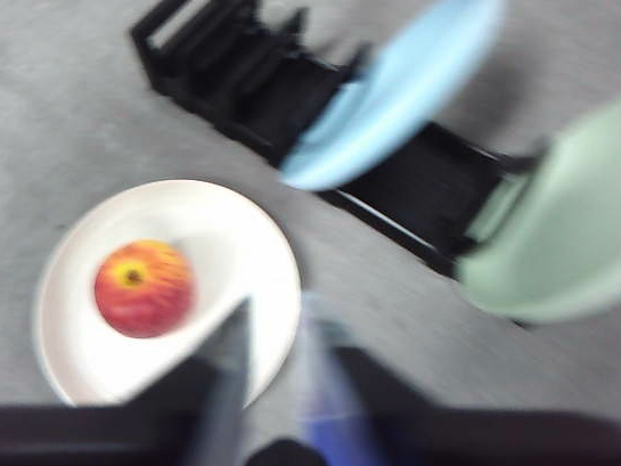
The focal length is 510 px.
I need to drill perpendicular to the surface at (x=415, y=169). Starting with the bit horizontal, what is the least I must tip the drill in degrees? 88
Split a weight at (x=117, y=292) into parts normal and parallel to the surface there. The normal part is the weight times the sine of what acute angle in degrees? 82
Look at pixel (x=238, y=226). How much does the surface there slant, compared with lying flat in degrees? 37
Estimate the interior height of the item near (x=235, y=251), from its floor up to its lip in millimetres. 25
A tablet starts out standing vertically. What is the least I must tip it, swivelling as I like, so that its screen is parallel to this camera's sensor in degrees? 70
